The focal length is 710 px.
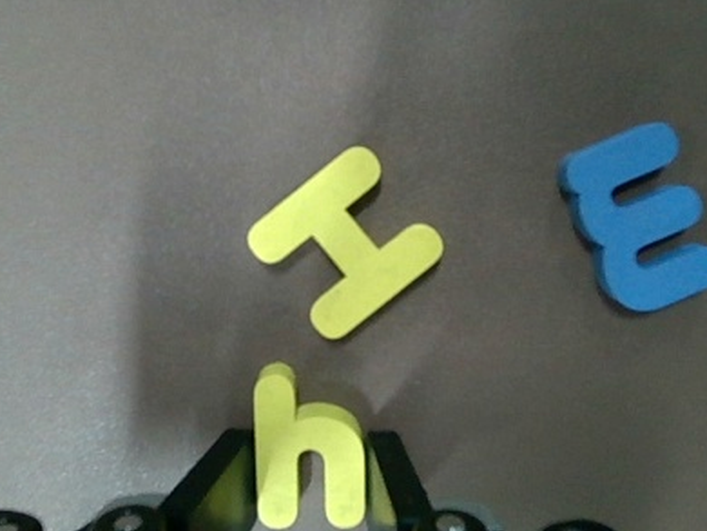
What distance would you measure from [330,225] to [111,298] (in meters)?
0.05

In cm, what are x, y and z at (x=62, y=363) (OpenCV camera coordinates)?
(-6.4, 2.2, 15.6)

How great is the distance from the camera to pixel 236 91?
0.486 ft

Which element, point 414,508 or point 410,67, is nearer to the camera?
point 414,508

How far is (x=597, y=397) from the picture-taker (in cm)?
15.7

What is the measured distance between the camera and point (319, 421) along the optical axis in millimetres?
151

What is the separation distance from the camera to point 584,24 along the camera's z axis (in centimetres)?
14.6

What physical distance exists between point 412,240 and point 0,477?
0.11 metres

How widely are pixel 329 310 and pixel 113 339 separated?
0.05 m

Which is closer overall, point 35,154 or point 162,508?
point 162,508

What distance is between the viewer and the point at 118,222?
15.2cm

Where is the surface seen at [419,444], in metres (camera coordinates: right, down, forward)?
(0.015, 0.040, 0.159)

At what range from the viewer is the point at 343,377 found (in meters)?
0.16

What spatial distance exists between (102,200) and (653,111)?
0.394 ft

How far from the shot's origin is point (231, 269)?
0.15 meters

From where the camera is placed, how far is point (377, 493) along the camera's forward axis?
0.14 meters

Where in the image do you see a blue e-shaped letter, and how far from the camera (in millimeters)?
[642,218], 144 millimeters
